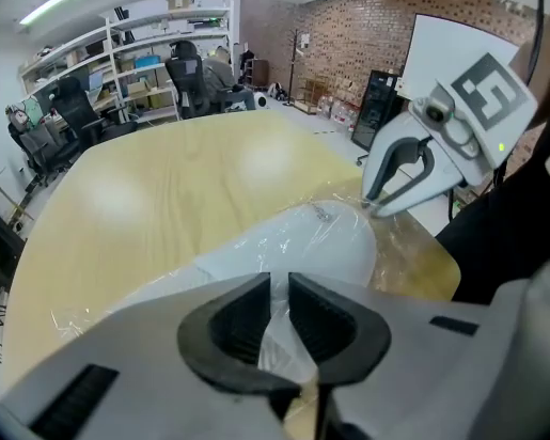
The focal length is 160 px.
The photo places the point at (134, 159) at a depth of 0.25 metres.
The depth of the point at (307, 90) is 2.69 metres.
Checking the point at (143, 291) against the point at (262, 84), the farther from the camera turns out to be the point at (262, 84).
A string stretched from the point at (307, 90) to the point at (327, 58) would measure 0.78 metres.
